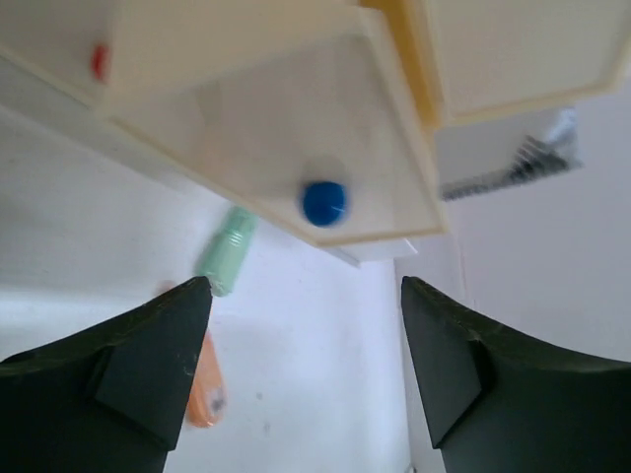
the surface at column 472, row 118 farther than the surface at column 460, row 371 by (mm): 131
3D distance between the surface at column 472, row 118 and the surface at column 604, row 116 (mm): 725
camera-to-surface at column 604, row 116 distance (mm): 740
depth of the surface at column 524, row 66 (mm): 178
depth to the surface at column 44, row 144 (mm): 171
